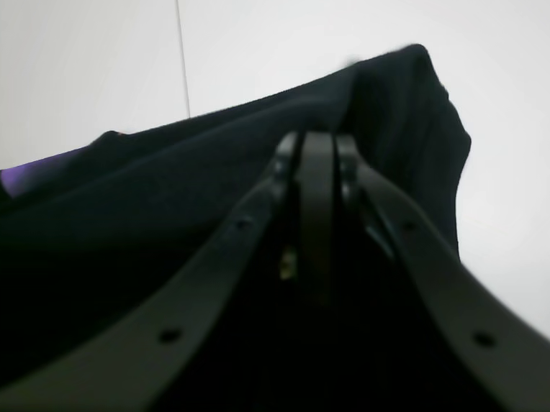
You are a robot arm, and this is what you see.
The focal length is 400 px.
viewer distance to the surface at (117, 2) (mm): 262
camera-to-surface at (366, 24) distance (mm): 230
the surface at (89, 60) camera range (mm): 263
